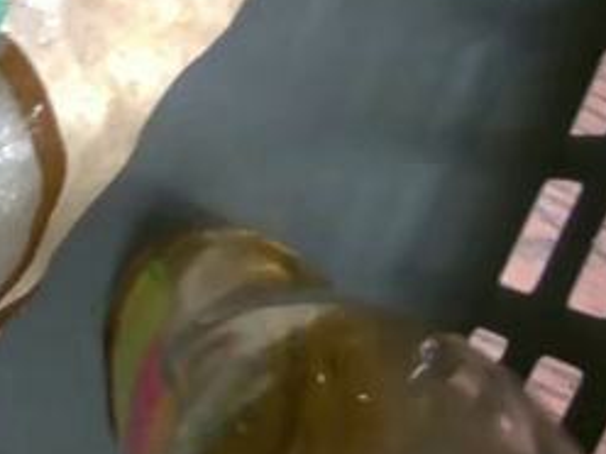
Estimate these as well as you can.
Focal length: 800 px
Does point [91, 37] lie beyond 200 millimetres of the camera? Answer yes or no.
no
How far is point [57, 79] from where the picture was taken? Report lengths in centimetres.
Roughly 15.8 centimetres.
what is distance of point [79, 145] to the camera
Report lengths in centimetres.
About 16.6 centimetres.
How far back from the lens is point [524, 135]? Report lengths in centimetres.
Point [524, 135] sits about 20.0 centimetres away.
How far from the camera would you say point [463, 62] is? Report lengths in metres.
0.200 metres from the camera.
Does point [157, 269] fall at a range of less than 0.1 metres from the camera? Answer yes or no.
no
